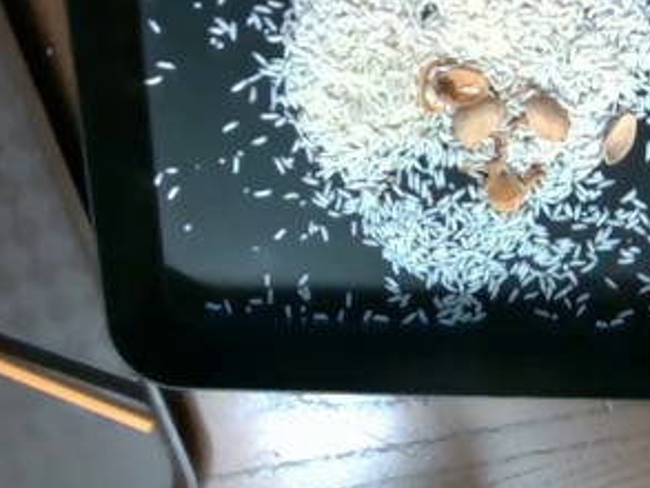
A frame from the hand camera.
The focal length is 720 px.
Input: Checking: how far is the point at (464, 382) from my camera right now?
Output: 27.0 centimeters.
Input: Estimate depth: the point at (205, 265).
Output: 28.9 centimeters.
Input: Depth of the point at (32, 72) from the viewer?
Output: 27.3 centimeters.
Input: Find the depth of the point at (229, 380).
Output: 27.4 centimeters.
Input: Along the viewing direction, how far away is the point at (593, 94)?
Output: 25.4 centimeters.
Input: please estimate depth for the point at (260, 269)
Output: 28.8 centimeters.
